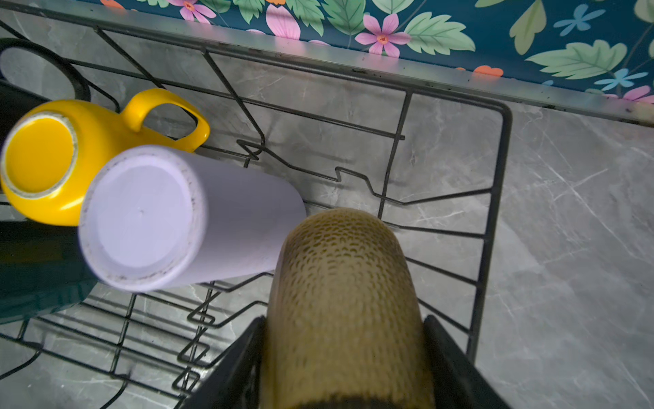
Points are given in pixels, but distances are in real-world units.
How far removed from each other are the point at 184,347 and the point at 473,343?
277 millimetres

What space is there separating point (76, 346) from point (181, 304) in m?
0.12

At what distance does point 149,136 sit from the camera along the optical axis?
0.566 feet

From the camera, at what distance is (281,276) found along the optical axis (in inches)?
3.59

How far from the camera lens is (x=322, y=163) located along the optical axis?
10.12 inches

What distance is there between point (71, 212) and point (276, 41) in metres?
0.26

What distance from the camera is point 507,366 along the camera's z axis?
0.737ft

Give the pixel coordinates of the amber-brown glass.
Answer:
[340,269]

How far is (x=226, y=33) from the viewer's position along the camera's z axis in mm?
299

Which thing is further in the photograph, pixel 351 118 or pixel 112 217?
pixel 351 118

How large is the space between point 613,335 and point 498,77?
278mm

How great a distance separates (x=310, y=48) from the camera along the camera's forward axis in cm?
29.0

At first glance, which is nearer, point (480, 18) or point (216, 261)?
point (216, 261)

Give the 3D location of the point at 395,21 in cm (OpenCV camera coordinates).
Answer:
(5.6, -17.4, 24.2)

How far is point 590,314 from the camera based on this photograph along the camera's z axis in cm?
22.5

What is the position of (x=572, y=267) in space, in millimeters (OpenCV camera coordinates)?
(232, 67, 231)

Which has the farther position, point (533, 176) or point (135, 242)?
point (533, 176)

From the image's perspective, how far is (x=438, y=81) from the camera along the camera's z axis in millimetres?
274
